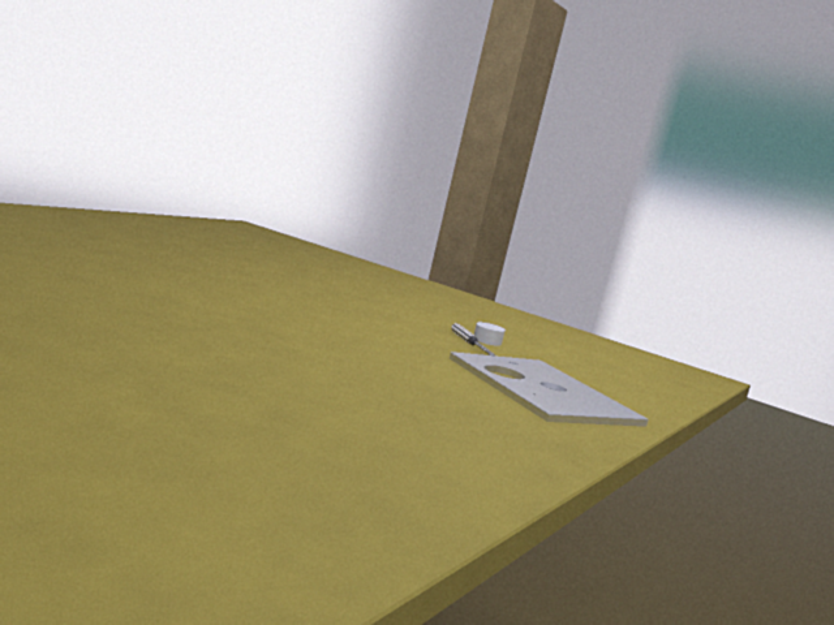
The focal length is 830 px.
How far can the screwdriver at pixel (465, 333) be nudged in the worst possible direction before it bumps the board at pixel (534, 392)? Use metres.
0.006
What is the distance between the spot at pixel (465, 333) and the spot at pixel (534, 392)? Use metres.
0.250
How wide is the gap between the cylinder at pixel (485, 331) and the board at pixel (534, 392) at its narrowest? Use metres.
0.093
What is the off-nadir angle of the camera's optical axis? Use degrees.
79
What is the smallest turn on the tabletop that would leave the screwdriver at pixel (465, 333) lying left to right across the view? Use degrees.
71
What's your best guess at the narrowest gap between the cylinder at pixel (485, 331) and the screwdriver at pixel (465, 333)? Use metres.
0.014
